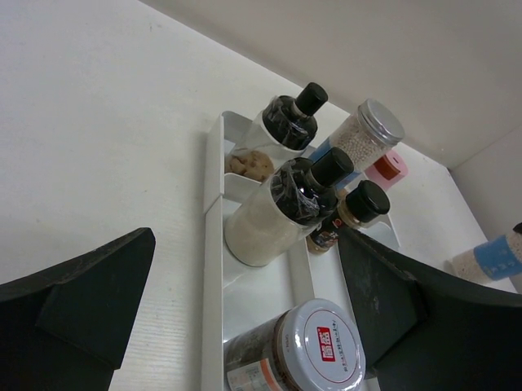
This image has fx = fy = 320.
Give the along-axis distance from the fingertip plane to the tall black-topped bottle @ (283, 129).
17.1 cm
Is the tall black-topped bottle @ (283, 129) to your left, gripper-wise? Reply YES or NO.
NO
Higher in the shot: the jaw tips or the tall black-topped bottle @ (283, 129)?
the tall black-topped bottle @ (283, 129)
